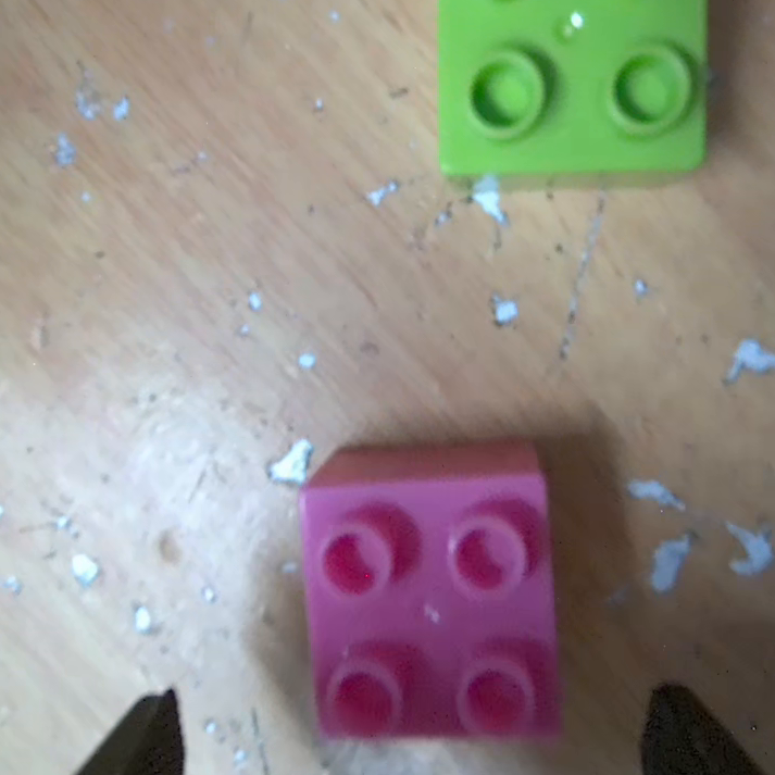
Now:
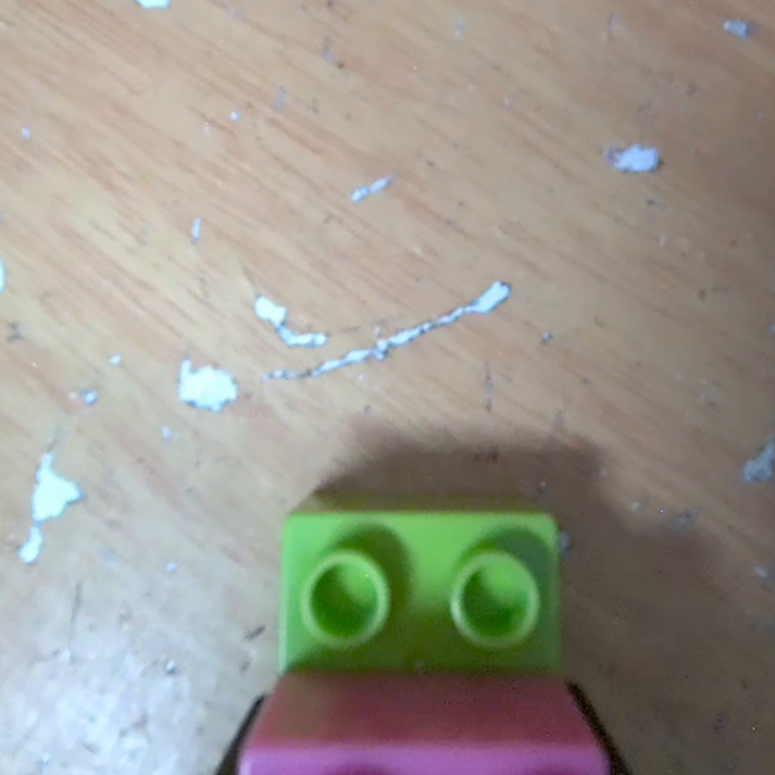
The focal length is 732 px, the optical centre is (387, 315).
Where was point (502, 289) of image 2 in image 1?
out of view
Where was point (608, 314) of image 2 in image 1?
out of view
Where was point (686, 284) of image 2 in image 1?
out of view
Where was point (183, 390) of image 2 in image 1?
out of view
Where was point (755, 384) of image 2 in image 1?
out of view
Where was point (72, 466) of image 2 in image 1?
out of view
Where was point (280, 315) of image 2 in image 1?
out of view
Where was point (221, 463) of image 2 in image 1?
out of view
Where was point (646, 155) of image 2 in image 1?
out of view
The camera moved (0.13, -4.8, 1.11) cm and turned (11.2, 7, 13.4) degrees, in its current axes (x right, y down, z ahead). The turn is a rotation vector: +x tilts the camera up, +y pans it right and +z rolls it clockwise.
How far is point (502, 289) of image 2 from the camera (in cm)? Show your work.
Match in image 1: out of view, so can't triangulate
Depth by eye: about 10.6 cm
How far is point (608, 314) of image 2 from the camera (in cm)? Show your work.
Match in image 1: out of view, so can't triangulate
Depth by eye: about 10.6 cm
